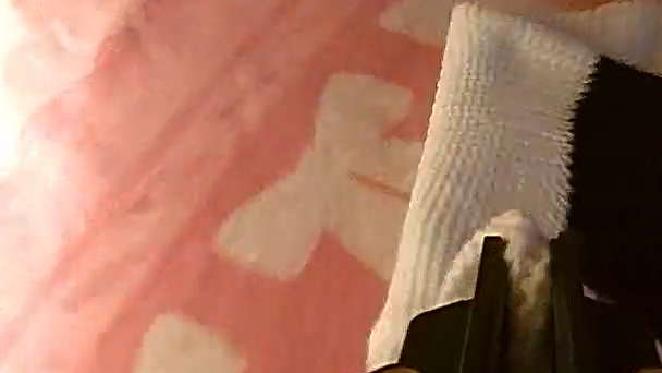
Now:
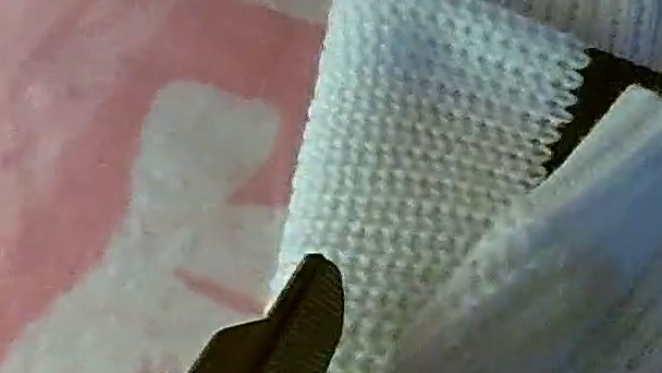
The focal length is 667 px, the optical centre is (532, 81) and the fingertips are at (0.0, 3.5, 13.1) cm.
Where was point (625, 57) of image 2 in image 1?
[622, 61]
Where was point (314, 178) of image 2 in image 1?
[443, 116]
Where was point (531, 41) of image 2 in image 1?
[566, 48]
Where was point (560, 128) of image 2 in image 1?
[587, 96]
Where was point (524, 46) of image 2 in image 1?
[562, 51]
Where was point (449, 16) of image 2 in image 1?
[520, 33]
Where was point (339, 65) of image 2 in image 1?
[456, 60]
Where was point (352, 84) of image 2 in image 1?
[465, 69]
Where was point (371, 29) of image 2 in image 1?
[476, 39]
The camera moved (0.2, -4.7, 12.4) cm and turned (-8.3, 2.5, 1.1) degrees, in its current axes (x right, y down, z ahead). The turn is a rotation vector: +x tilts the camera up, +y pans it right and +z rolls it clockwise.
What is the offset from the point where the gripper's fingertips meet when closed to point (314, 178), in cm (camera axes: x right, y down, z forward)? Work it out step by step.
Same point in image 1: (443, 116)
Lens distortion: small
Without the rotation = (443, 116) rotated by (8.3, -2.5, -1.1) degrees = (413, 21)
Shift in y = 21 - 178 = -157 px
Pixels from centre = 21 - 81 = -60 px
Depth = (focal length * move down - pixels from centre * move ahead) / shift = (667 * (-4.7) - (-60) * 12.4) / (-157) = (-3134.9 - (-744)) / (-157) = -2390.9 / (-157) = 15.2 cm
Right of the camera: about -5.2 cm
Down from the camera: about 2.3 cm
Offset = (right, down, depth) - fingertips = (-5.2, 2.3, 15.2) - (0.0, 3.5, 13.1) = (-5.2, -1.2, 2.1) cm
If I closed now, would that point be between the fingertips? no
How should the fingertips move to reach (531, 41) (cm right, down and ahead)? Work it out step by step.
Same point in image 1: (566, 48)
Lens distortion: small
Without the rotation = (566, 48) rotated by (8.3, -2.5, -1.1) degrees = (536, -51)
Shift in y = -51 - 41 = -92 px
Pixels from centre = -51 - 81 = -132 px
Depth = (focal length * move down - pixels from centre * move ahead) / shift = (667 * (-4.7) - (-132) * 12.4) / (-92) = (-3134.9 - (-1636.8)) / (-92) = -1498.1 / (-92) = 16.3 cm
Right of the camera = (x - centre x) * depth / focal length = (531 - 532) * 16.3 / 667 = 0.0 cm
Down from the camera = (y - centre y) * depth / focal length = (41 - 81) * 16.3 / 667 = -1.0 cm
Offset = (right, down, depth) - fingertips = (0.0, -1.0, 16.3) - (0.0, 3.5, 13.1) = (0.0, -4.5, 3.2) cm
If I closed now, would that point be between the fingertips? no
